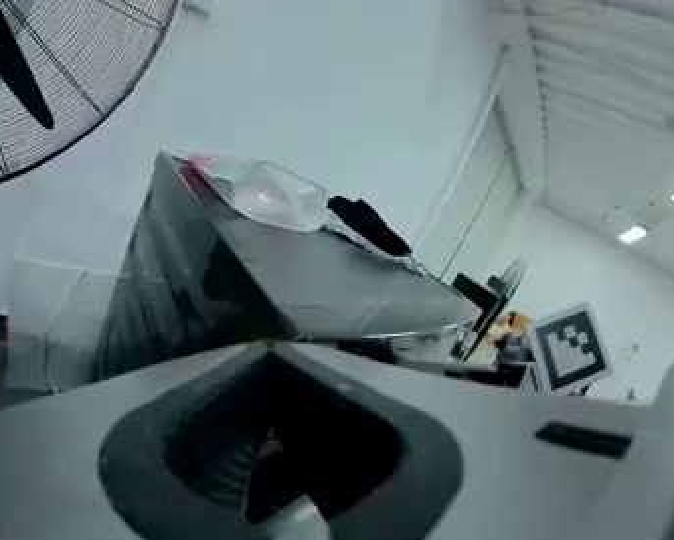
Work out which of the point at (62,285) and the point at (433,321) is closer to the camera. The point at (433,321).
How far do you reckon the point at (516,313) is from the point at (392,222), in feet? 15 ft.
What is the distance between the camera and the point at (516,313), in feet? 17 ft.
What is the direct line distance between the point at (20,313) and the point at (433,52), in feet? 6 ft.
What distance separates the point at (433,52) from the camera, in feet? 4 ft.
Depth to the point at (392,222), please. (in feet) 6 ft.
For my depth test, please say which of the point at (20,313) and the point at (473,268) is the farther object. The point at (473,268).
